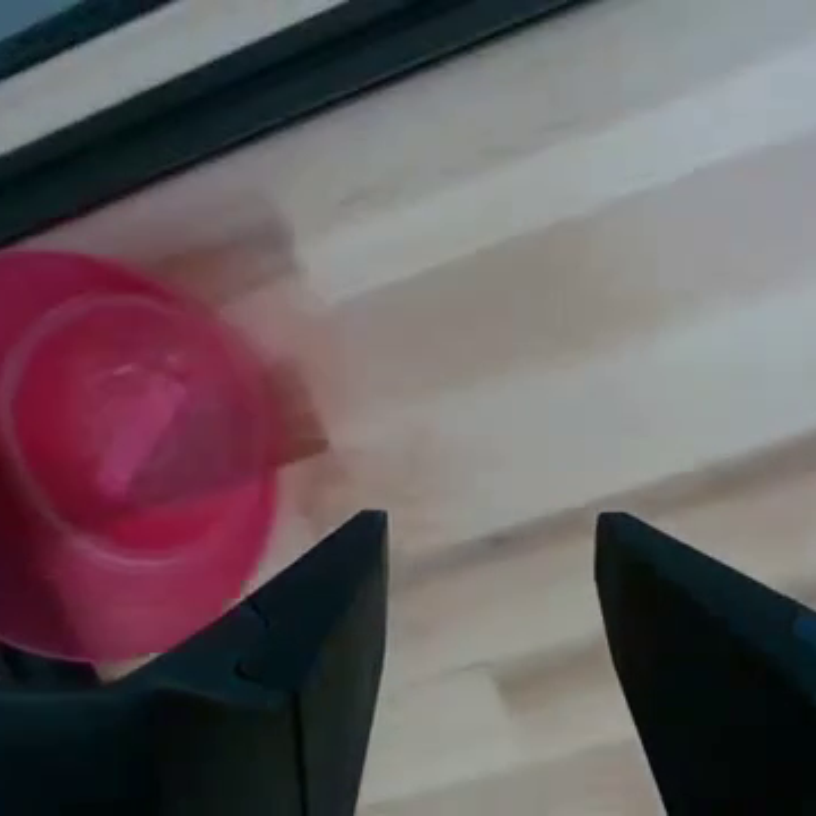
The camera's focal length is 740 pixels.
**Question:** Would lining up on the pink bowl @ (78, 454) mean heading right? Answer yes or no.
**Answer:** No.

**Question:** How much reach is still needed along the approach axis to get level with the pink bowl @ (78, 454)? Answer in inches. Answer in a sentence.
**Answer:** Projected onto the approach axis, the distance from the fingertips to the pink bowl @ (78, 454) comes to 4.9 in.

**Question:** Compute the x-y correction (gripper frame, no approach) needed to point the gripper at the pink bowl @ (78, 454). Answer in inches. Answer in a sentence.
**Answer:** In the gripper frame, pointing the fingers straight at the pink bowl @ (78, 454) calls for a shift of 4.7 in left and 1.6 in down.

